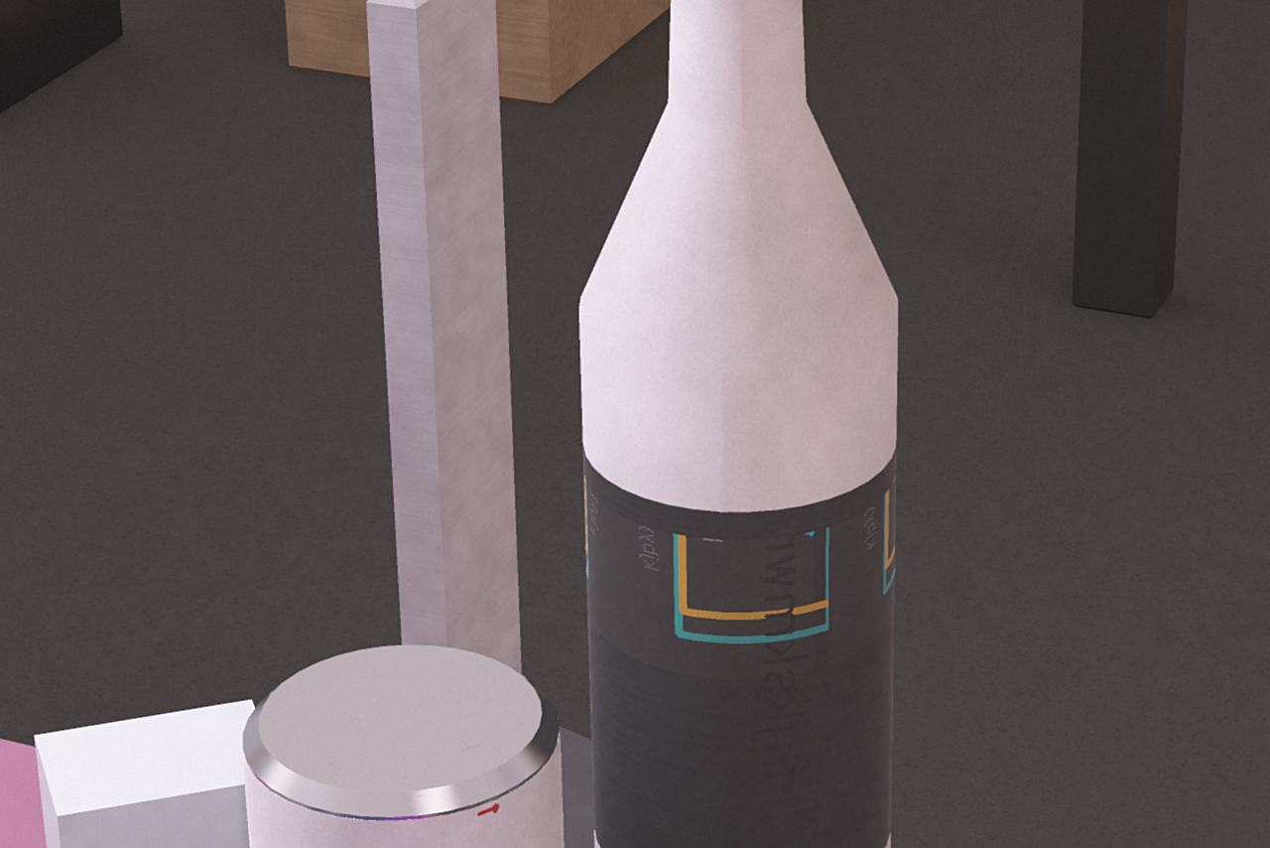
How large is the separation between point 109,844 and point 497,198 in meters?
1.252

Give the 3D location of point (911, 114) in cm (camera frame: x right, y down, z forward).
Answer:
(28.9, -32.3, 377.8)

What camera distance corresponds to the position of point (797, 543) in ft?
2.788

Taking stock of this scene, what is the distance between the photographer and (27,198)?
11.889 ft

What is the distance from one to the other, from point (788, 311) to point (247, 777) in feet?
0.540

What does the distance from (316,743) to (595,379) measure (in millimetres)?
108

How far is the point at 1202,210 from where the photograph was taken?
11.612 ft

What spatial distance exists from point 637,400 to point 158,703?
6.374 ft

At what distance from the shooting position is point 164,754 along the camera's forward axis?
36.39 inches

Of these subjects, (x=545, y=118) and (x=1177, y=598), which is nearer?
(x=1177, y=598)

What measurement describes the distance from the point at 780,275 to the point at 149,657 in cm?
202.5

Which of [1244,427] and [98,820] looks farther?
[1244,427]

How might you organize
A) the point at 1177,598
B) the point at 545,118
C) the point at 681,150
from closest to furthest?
the point at 681,150 < the point at 1177,598 < the point at 545,118

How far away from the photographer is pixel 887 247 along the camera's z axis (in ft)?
11.393

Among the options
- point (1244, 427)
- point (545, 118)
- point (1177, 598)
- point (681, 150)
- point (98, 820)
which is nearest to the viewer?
point (681, 150)

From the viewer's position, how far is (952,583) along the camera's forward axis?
288.0cm

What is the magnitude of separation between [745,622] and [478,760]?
76 mm

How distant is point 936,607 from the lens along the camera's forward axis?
112.04 inches

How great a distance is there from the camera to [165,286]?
342.4 cm

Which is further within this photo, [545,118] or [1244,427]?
[545,118]

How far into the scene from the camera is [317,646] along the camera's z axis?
110.59 inches

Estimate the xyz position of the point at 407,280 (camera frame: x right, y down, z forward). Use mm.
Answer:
(-131, -82, 2074)

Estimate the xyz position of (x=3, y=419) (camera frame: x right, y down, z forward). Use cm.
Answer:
(-55.5, -0.4, 317.7)
